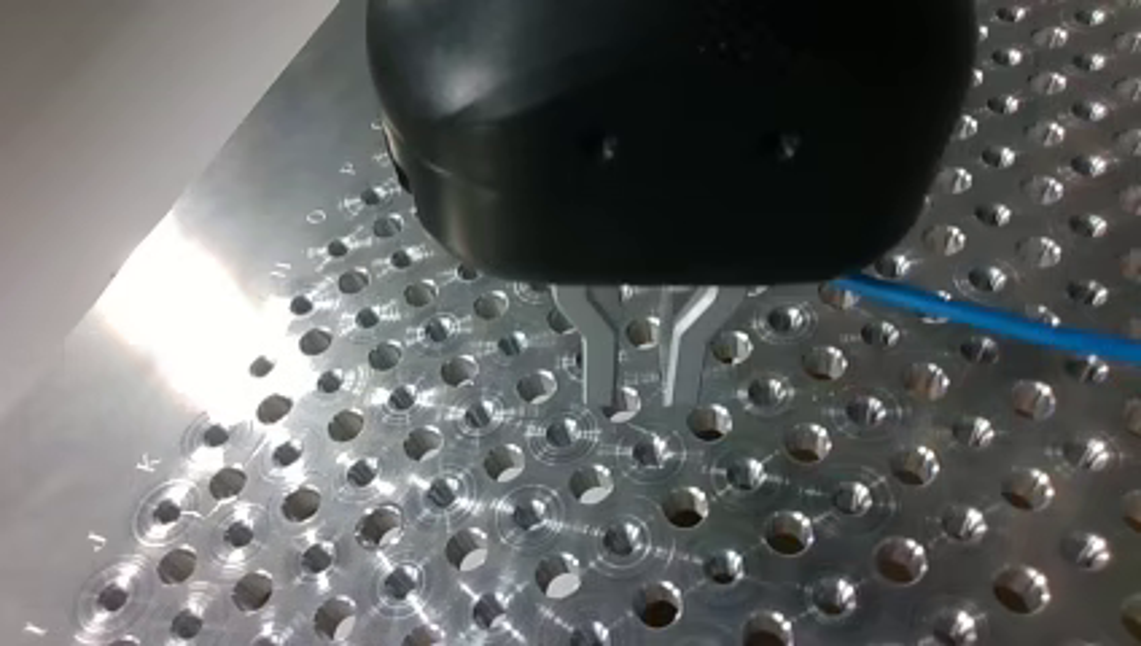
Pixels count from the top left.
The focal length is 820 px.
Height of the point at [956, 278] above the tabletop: 0 centimetres
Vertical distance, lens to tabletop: 15 centimetres
